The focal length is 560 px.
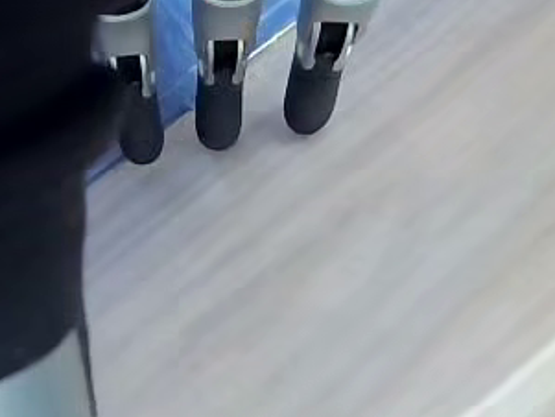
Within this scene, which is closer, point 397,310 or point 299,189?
point 397,310

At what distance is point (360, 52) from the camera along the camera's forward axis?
0.573 feet

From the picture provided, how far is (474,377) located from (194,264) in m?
0.064

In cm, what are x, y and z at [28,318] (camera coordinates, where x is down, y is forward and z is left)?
(1.0, 4.7, 2.3)

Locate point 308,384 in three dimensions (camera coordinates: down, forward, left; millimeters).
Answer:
(33, 105, -6)

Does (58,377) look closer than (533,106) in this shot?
Yes

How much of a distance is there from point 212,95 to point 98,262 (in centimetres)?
5.4

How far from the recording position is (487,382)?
107mm

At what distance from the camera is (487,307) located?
0.378 feet

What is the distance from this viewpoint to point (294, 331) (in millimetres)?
113

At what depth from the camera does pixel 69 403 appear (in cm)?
5.6

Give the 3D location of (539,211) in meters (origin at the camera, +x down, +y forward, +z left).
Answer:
(0.001, 0.132, -0.054)

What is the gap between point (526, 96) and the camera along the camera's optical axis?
0.155 meters

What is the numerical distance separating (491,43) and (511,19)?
10mm

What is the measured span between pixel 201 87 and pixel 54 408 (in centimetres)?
11.3

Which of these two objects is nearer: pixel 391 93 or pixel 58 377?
pixel 58 377

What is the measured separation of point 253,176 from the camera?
0.500ft

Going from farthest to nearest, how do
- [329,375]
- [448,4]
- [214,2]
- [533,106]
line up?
1. [448,4]
2. [533,106]
3. [214,2]
4. [329,375]

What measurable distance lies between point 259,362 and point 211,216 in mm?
48

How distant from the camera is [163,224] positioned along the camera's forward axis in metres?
0.148

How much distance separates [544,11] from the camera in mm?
174

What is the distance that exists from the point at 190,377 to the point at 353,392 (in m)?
0.033

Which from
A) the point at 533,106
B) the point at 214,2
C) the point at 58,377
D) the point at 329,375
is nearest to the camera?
the point at 58,377
